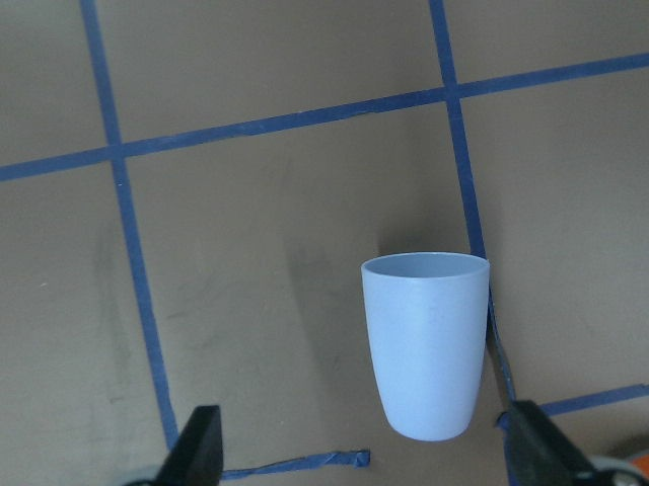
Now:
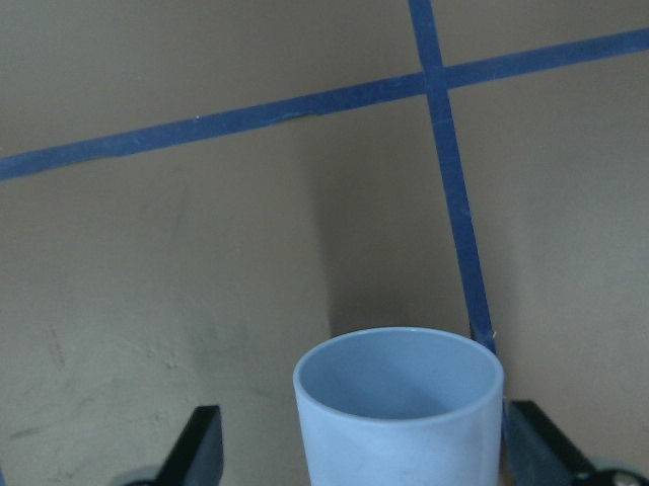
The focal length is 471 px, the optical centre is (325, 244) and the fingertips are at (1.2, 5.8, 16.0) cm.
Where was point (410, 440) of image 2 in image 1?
[433, 289]
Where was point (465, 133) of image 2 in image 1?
[471, 126]
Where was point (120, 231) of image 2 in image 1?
[247, 185]
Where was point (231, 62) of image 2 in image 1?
[323, 77]
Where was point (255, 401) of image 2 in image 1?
[328, 298]
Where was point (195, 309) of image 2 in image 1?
[292, 237]
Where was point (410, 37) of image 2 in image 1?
[436, 64]
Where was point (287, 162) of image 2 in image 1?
[356, 143]
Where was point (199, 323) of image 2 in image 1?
[294, 247]
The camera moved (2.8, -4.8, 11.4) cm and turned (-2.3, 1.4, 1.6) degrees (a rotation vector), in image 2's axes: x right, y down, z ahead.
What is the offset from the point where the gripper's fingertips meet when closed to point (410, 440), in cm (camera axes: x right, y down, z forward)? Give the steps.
Same point in image 1: (433, 289)
Lens distortion: small
With the camera's turn undone = (433, 289) rotated by (2.3, -1.4, -1.6) degrees = (422, 267)
Disparity in y = 267 - 440 = -173 px
Pixels from centre = 267 - 244 = 23 px
Depth = (focal length × move down - pixels from centre × move ahead) / disparity = (471 × (-4.8) - 23 × 11.4) / (-173) = (-2260.8 - 262.2) / (-173) = -2523 / (-173) = 14.6 cm
Right of the camera = (x - centre x) × depth / focal length = (410 - 325) × 14.6 / 471 = 2.6 cm
Down from the camera = (y - centre y) × depth / focal length = (440 - 244) × 14.6 / 471 = 6.1 cm
Offset = (right, down, depth) - fingertips = (2.6, 6.1, 14.6) - (1.2, 5.8, 16.0) = (1.4, 0.3, -1.4) cm
Between the fingers? yes
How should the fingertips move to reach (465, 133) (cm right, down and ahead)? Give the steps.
Same point in image 1: (471, 126)
Lens distortion: small
With the camera's turn undone = (471, 126) rotated by (2.3, -1.4, -1.6) degrees = (456, 103)
Disparity in y = 103 - 133 = -30 px
Pixels from centre = 103 - 244 = -141 px
Depth = (focal length × move down - pixels from centre × move ahead) / disparity = (471 × (-4.8) - (-141) × 11.4) / (-30) = (-2260.8 - (-1607.4)) / (-30) = -653.4 / (-30) = 21.8 cm
Right of the camera = (x - centre x) × depth / focal length = (465 - 325) × 21.8 / 471 = 6.5 cm
Down from the camera = (y - centre y) × depth / focal length = (133 - 244) × 21.8 / 471 = -5.1 cm
Offset = (right, down, depth) - fingertips = (6.5, -5.1, 21.8) - (1.2, 5.8, 16.0) = (5.3, -10.9, 5.8) cm
Between the fingers? no
